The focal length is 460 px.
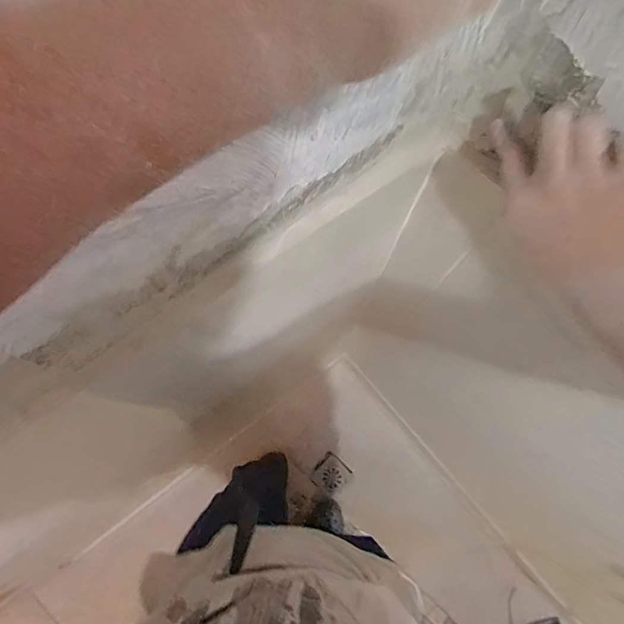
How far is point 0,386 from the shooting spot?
0.312 meters

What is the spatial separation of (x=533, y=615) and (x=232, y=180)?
153.5 cm

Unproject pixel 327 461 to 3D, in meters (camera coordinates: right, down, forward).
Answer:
(0.050, 0.470, 1.450)

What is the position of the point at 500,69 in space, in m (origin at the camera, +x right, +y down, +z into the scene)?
(0.152, -0.195, 0.371)

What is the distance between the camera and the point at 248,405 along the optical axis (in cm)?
143.0

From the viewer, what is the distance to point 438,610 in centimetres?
133.0

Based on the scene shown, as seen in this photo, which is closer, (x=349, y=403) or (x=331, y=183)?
(x=331, y=183)

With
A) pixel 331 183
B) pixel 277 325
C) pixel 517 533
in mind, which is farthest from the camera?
pixel 517 533

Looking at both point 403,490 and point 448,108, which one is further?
point 403,490

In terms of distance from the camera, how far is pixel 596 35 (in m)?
0.302

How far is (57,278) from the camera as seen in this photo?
0.841 feet

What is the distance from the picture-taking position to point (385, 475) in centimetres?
141.5

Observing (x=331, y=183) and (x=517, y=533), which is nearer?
(x=331, y=183)

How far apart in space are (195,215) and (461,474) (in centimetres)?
129.6

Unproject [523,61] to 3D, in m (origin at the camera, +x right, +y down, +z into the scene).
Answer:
(0.161, -0.191, 0.352)

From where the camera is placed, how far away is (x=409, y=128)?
1.350 feet

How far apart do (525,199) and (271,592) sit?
382mm

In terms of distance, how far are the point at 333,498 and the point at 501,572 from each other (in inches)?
20.42

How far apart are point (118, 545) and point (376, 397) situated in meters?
0.882

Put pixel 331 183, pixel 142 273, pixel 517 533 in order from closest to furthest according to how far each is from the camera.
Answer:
pixel 142 273, pixel 331 183, pixel 517 533

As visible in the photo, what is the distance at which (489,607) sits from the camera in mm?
1332

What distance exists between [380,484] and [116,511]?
30.86 inches

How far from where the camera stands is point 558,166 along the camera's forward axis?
0.318m
